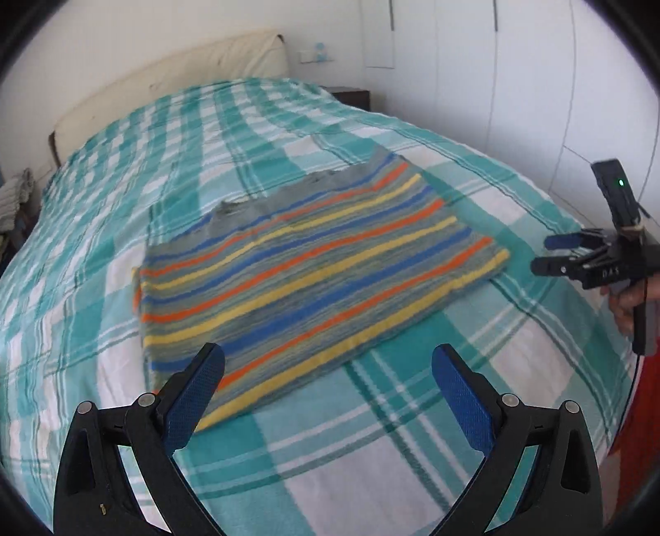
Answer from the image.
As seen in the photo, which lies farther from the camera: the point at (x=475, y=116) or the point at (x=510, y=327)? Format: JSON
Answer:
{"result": "point at (x=475, y=116)"}
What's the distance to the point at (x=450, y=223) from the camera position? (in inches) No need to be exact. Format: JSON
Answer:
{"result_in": 10}
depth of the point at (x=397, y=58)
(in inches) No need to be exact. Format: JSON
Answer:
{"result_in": 45}
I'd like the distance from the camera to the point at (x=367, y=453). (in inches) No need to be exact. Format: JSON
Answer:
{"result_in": 5}
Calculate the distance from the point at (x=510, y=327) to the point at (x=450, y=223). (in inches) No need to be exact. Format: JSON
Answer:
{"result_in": 5}
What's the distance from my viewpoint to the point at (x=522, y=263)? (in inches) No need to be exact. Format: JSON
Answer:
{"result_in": 9}
